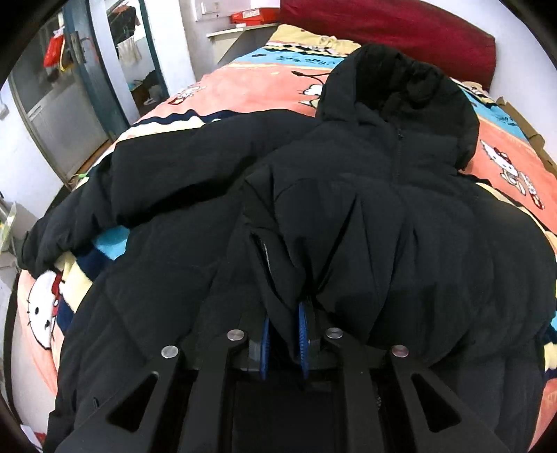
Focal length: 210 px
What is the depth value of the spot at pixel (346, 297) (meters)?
0.108 m

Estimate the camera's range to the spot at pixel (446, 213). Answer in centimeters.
14.5 cm

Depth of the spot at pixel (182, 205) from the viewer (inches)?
7.7 in

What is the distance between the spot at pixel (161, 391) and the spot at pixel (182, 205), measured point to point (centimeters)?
18.2 cm

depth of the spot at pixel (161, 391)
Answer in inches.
1.7 in

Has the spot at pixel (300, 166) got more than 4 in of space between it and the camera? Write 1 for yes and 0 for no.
1

